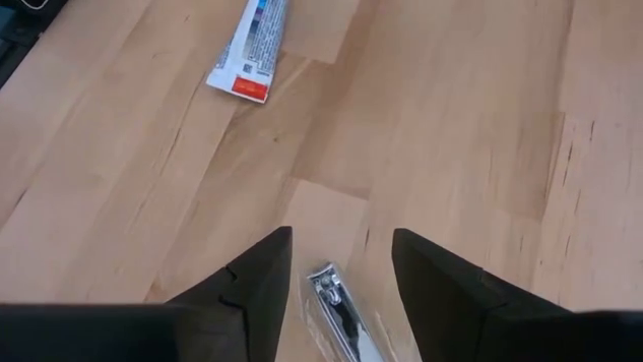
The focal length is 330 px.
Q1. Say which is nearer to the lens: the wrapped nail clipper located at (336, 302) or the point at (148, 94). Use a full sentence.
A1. Between the point at (148, 94) and the wrapped nail clipper located at (336, 302), the nearer to the camera turns out to be the wrapped nail clipper located at (336, 302).

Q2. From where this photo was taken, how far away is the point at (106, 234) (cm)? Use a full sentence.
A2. The distance between the lens and the point at (106, 234) is 16.9 centimetres.

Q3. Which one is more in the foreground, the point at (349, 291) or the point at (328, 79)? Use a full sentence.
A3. Of the point at (349, 291) and the point at (328, 79), the lower depth value goes to the point at (349, 291).

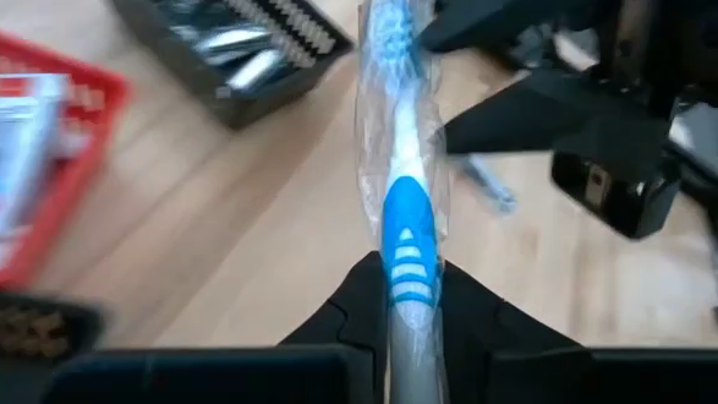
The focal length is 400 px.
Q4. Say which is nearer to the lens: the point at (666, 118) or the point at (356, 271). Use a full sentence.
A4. Between the point at (356, 271) and the point at (666, 118), the nearer to the camera turns out to be the point at (356, 271).

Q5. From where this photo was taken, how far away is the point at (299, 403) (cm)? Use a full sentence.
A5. The distance between the lens and the point at (299, 403) is 3.6 centimetres.

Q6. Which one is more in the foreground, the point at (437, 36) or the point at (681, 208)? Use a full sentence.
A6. Of the point at (437, 36) and the point at (681, 208), the lower depth value goes to the point at (437, 36).

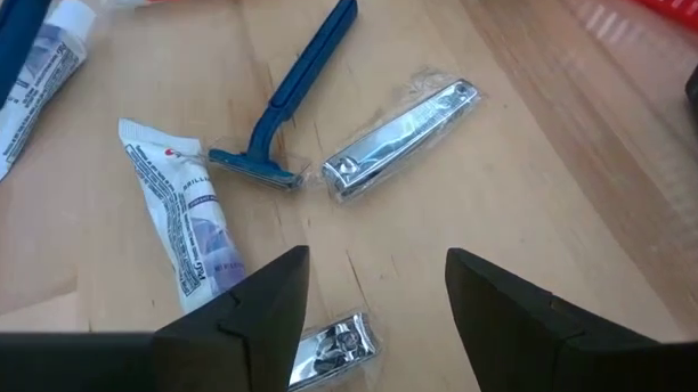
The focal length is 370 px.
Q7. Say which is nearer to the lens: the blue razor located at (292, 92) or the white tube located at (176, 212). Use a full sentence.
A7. Between the white tube located at (176, 212) and the blue razor located at (292, 92), the nearer to the camera turns out to be the white tube.

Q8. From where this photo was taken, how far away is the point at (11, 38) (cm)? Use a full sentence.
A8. The distance between the lens and the point at (11, 38) is 17.3 centimetres.

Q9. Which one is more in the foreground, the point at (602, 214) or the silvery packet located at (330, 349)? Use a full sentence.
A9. Of the point at (602, 214) and the silvery packet located at (330, 349), the lower depth value goes to the silvery packet located at (330, 349).

